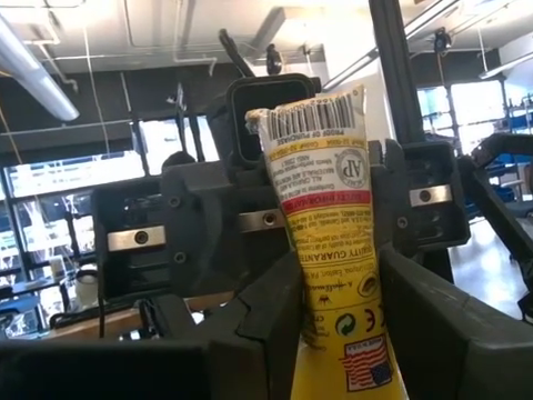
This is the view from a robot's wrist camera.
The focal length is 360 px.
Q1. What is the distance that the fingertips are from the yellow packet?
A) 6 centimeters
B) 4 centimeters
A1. B

